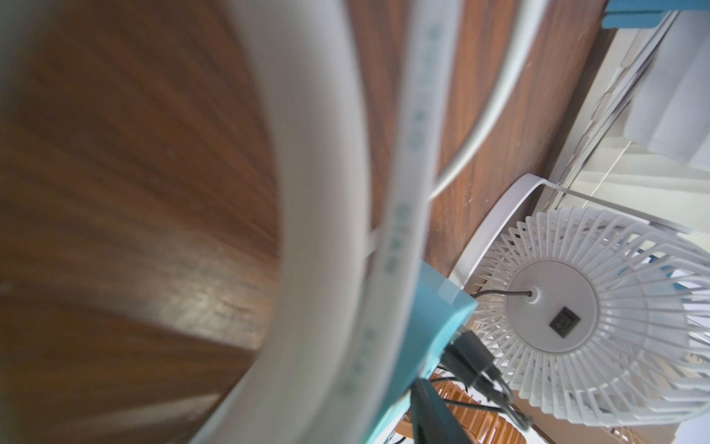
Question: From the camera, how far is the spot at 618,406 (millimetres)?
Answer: Somewhere near 152 millimetres.

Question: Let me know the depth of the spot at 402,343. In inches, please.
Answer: 4.2 inches or so.

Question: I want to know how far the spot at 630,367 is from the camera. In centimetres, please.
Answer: I'd estimate 15.2 centimetres.

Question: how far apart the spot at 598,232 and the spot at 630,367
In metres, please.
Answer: It comes to 0.088 metres.

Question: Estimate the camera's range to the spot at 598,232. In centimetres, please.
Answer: I'd say 19.1 centimetres.

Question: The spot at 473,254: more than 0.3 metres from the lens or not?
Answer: no

